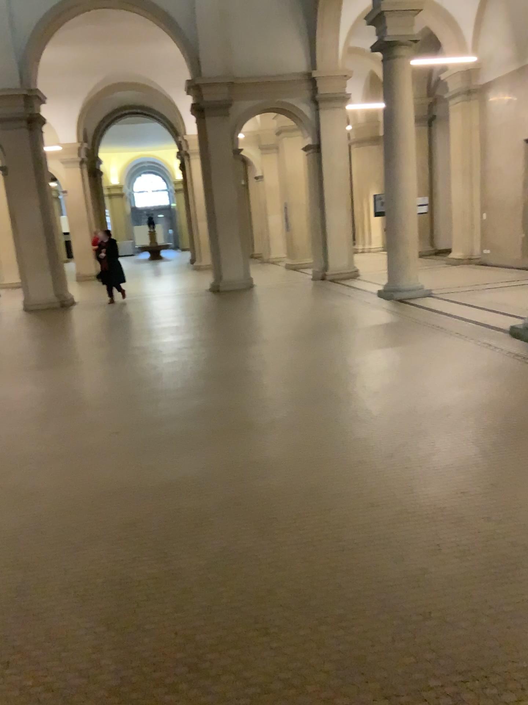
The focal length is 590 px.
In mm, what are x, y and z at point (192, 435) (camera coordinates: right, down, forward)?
(-529, 679, 4410)

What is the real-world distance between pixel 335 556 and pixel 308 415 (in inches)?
77.7

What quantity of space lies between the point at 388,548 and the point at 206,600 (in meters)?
0.87

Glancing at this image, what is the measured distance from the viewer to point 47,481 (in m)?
3.81

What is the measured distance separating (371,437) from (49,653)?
98.5 inches

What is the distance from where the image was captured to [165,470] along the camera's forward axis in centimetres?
383

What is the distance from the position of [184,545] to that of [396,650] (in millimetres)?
1191

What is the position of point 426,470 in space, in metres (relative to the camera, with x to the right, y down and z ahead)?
(0.98, 0.76, 3.53)

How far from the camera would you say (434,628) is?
2.19 meters

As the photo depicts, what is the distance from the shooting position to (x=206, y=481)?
3.62 meters

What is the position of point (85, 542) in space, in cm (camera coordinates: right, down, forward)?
(-92, 102, 303)

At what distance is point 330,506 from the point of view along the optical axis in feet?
10.5

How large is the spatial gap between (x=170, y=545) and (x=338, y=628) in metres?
1.02

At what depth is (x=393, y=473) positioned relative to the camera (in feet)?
11.6

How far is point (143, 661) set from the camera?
215 centimetres

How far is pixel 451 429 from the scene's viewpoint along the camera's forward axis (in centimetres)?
413

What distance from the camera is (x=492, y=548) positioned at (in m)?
2.68
